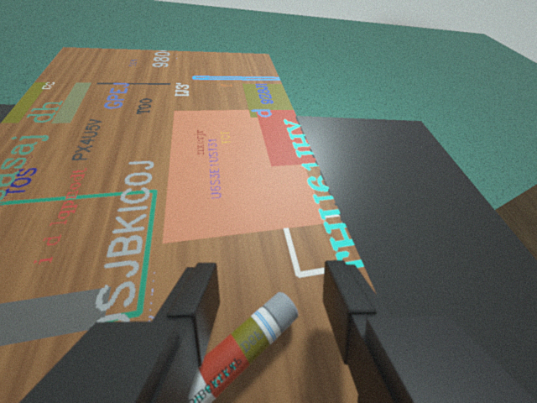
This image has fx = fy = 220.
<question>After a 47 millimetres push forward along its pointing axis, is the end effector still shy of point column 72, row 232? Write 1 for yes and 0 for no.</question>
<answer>0</answer>
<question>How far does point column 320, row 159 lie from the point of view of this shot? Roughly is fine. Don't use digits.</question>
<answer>One hundred seventy-seven millimetres</answer>
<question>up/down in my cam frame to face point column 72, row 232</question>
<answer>Up</answer>
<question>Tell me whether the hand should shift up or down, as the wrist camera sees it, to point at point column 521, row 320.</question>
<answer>Down</answer>
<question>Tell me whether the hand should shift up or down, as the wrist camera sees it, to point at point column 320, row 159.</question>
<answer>Up</answer>
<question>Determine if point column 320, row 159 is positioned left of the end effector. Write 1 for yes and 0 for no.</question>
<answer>0</answer>
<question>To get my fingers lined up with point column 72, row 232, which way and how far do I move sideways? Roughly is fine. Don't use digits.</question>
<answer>One hundred seven millimetres left</answer>
